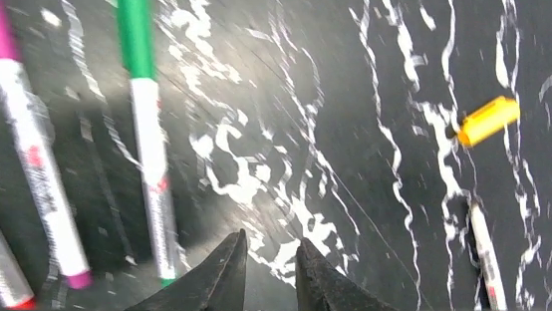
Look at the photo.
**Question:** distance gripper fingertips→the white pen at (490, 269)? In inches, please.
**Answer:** around 7.5 in

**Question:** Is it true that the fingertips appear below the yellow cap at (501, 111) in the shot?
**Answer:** yes

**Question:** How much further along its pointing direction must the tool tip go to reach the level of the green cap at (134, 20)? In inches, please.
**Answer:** around 3.1 in

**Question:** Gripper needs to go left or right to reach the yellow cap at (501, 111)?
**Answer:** right

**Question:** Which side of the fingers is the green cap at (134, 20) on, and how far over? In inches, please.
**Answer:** left 2.3 in

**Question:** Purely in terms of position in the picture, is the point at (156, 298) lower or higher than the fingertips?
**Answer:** lower

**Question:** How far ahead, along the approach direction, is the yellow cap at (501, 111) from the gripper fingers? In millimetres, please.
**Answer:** around 113 mm

